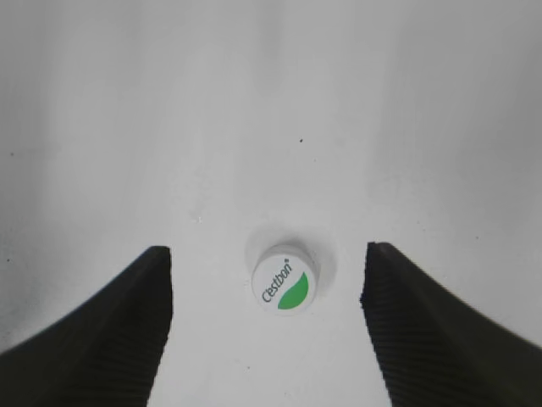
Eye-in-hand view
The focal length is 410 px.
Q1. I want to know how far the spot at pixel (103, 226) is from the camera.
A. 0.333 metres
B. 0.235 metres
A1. B

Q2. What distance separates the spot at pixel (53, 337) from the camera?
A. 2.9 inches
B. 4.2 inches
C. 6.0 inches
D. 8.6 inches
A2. A

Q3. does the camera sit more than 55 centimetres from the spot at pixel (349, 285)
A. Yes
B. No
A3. B

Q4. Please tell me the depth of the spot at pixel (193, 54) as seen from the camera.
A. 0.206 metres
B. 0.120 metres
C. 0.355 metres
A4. A

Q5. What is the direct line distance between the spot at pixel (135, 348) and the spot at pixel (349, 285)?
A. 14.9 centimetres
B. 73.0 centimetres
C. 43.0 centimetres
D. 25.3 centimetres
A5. A

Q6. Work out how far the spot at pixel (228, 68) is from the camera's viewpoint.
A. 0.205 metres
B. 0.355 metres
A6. A

